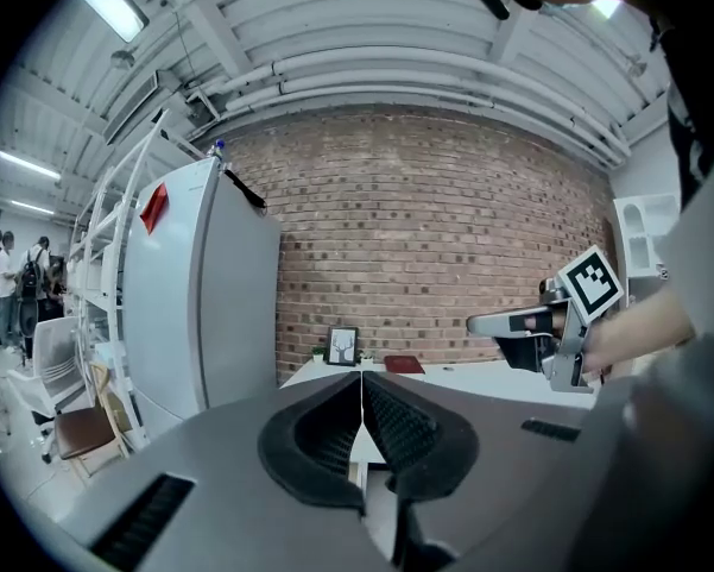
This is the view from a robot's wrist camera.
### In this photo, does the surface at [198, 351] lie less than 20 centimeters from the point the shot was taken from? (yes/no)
no

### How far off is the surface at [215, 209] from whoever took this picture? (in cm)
About 46.9 centimeters.

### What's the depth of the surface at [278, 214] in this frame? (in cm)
Its depth is about 102.5 centimeters.

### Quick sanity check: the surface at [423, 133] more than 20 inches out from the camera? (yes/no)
yes

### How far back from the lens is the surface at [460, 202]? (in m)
Its depth is about 0.927 meters.

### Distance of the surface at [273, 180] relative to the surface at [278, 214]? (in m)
Roughly 0.278 meters in a straight line.

